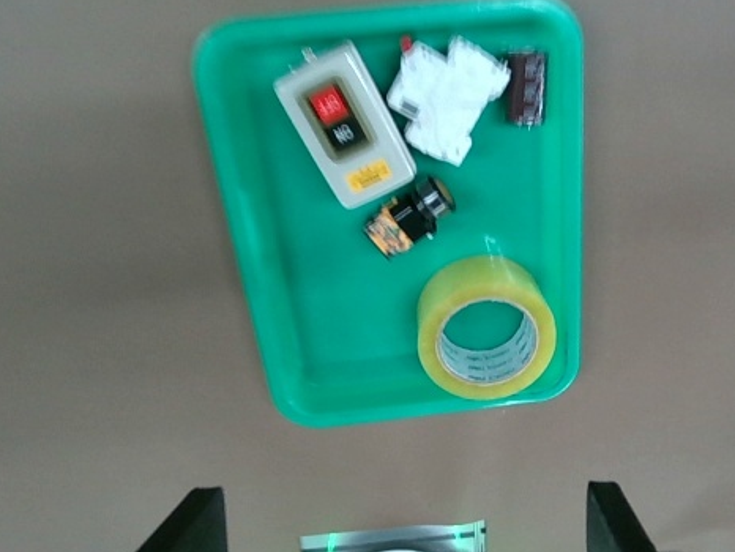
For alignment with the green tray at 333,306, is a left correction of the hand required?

yep

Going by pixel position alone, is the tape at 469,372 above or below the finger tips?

above

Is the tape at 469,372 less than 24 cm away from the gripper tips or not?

nope

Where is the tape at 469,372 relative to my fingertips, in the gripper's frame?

right 2.7 cm, down 5.7 cm and forward 34.2 cm

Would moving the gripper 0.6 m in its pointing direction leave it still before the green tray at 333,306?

nope

